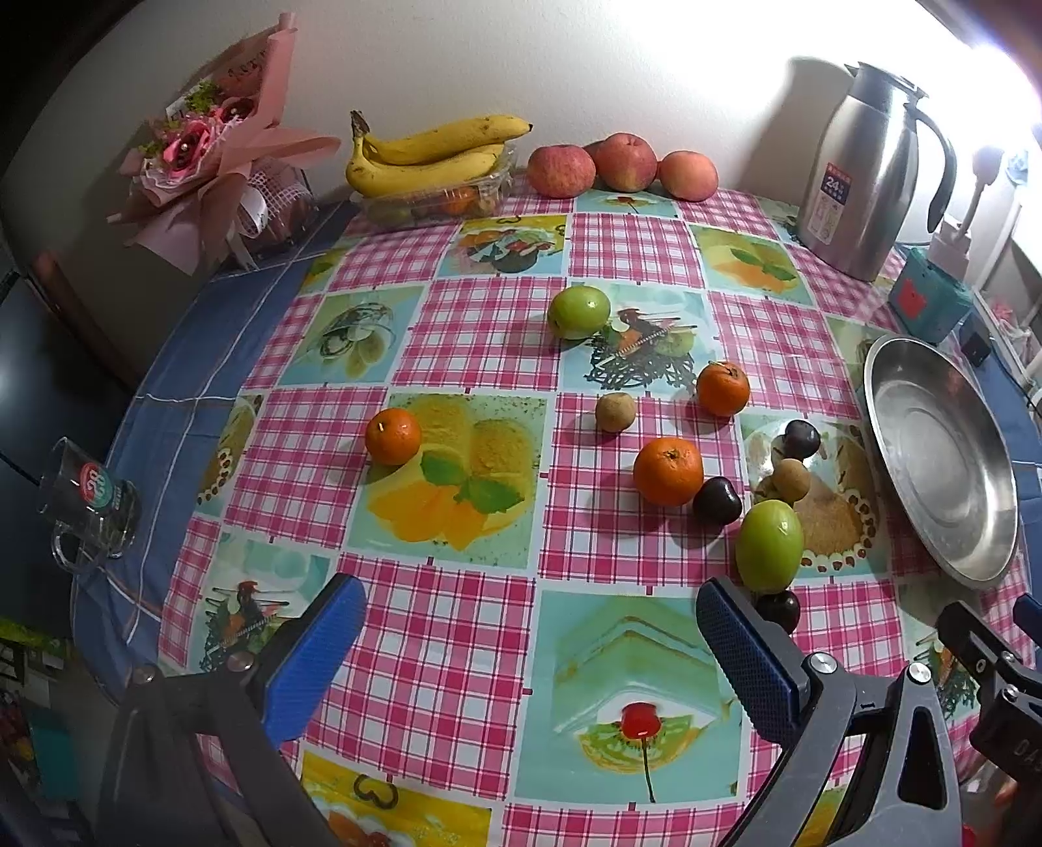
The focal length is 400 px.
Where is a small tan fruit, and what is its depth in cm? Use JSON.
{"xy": [617, 410], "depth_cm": 23.2}
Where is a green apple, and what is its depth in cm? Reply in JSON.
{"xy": [768, 548], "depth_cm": 17.2}
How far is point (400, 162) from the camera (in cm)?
35.7
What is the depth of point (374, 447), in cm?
23.4
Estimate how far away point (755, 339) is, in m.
0.275
